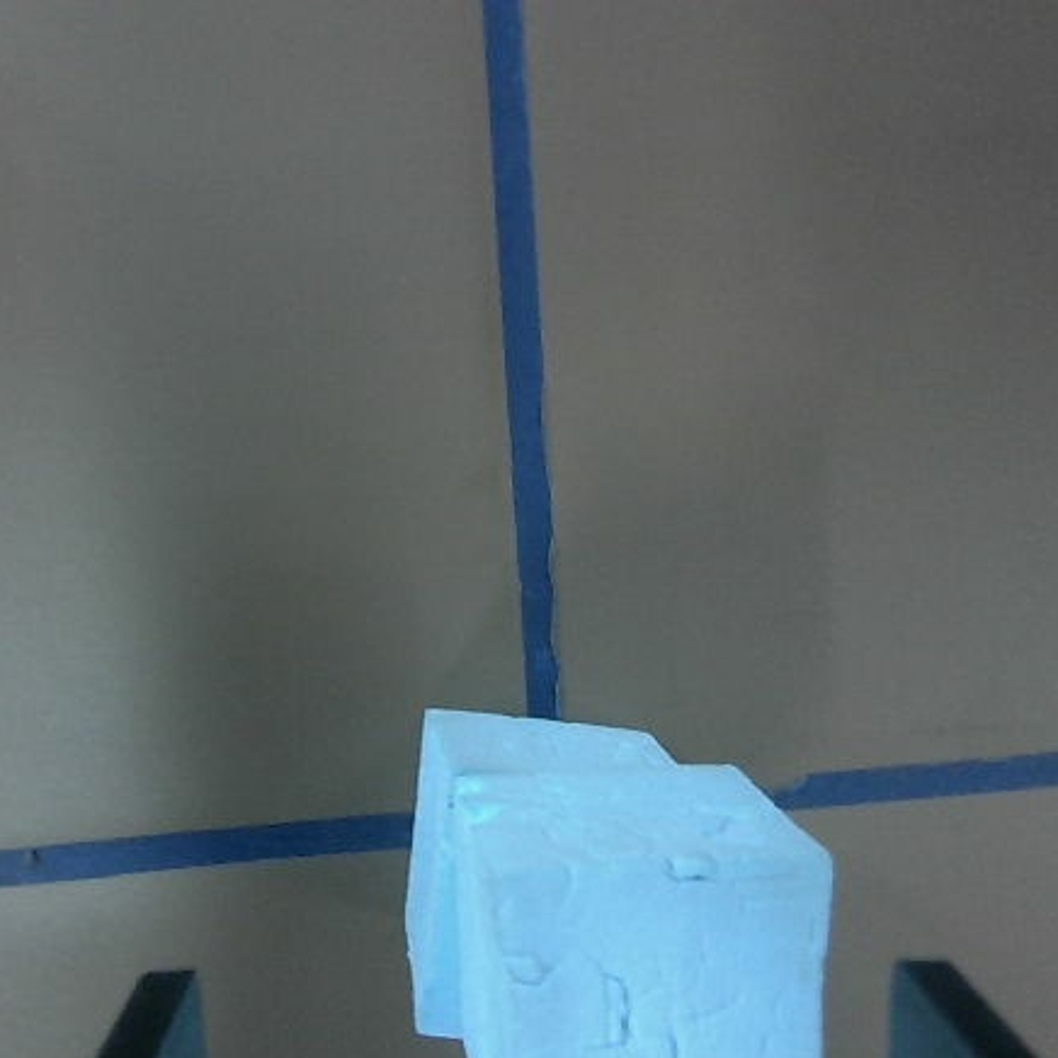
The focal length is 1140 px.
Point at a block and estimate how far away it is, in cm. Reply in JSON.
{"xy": [646, 908], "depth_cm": 19.5}
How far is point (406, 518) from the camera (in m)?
0.297
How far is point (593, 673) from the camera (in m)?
0.307
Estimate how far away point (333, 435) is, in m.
0.292
